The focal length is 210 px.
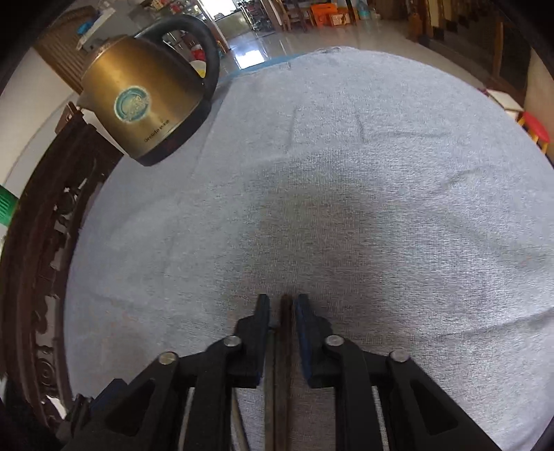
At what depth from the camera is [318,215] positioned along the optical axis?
0.15 m

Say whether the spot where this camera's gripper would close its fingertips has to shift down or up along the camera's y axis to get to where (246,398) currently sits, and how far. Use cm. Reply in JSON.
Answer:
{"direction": "down", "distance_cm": 6.8}

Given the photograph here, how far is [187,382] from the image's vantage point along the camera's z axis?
0.06 meters

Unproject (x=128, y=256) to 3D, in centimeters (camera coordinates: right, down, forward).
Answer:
(-18.3, 1.4, 20.8)

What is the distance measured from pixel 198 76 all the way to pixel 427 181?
1.043 ft

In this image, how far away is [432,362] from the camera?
0.09 meters

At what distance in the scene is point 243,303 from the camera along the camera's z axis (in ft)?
0.46

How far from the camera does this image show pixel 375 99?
172 mm

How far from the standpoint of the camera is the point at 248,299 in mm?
140

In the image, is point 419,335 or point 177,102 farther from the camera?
point 177,102

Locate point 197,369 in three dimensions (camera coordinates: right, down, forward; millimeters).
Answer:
(-31, 46, 64)

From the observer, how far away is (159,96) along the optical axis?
0.19 m

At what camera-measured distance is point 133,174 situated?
11.31 inches

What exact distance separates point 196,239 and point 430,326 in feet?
0.62

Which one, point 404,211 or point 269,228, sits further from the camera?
point 269,228

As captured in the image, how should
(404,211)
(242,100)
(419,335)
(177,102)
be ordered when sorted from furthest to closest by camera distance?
(242,100) > (177,102) > (404,211) > (419,335)

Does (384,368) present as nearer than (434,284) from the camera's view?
Yes

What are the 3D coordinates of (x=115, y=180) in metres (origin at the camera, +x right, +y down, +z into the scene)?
(-0.337, -0.129, 0.321)

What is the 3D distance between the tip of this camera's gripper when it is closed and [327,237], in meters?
0.05

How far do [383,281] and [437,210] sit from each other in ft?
0.22

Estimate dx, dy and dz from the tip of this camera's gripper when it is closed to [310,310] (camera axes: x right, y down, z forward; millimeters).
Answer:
(13, -4, -28)

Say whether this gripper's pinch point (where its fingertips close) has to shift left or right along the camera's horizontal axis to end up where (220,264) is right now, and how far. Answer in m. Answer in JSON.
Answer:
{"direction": "left", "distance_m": 0.048}

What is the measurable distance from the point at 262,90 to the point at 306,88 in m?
0.07

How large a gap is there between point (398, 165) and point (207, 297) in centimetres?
17.9

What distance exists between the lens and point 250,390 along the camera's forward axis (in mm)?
117

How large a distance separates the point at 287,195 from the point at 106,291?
0.26m

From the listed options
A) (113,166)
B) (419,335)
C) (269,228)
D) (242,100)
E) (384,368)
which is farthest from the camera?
(113,166)
